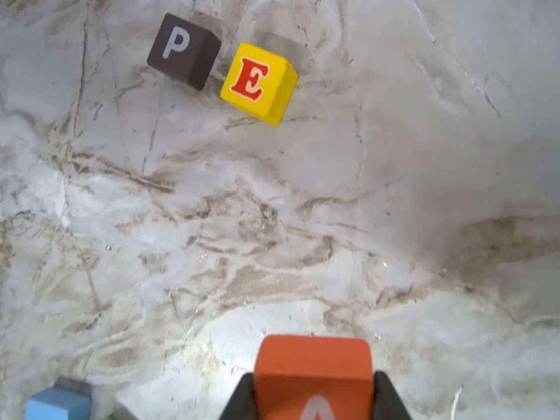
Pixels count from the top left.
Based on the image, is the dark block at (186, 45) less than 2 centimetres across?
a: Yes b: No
b

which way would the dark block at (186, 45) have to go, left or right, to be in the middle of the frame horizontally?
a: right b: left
a

